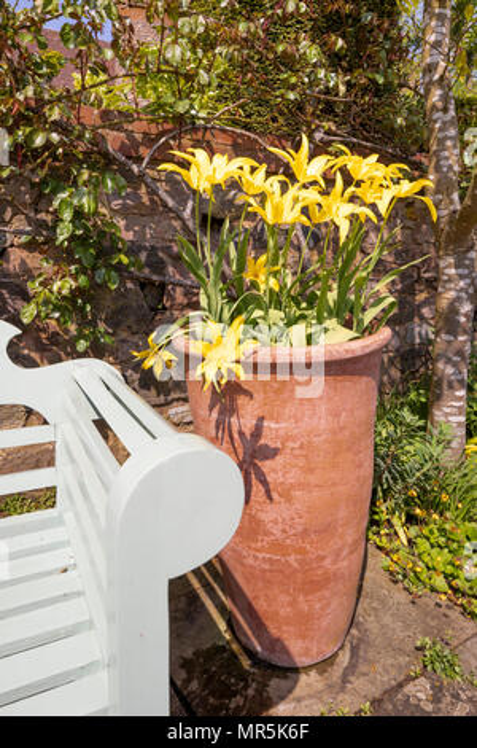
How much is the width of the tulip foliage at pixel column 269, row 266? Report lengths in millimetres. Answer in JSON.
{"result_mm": 566}
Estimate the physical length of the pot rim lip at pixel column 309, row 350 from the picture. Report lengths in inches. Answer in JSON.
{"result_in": 17.5}
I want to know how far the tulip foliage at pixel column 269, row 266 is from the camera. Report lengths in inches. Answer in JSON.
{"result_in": 49.9}
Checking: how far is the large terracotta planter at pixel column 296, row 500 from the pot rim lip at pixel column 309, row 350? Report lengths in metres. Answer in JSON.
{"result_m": 0.334}
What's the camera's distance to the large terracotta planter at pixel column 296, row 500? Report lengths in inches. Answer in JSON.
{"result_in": 50.1}
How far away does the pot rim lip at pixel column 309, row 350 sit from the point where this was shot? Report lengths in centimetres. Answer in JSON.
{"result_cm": 119.2}
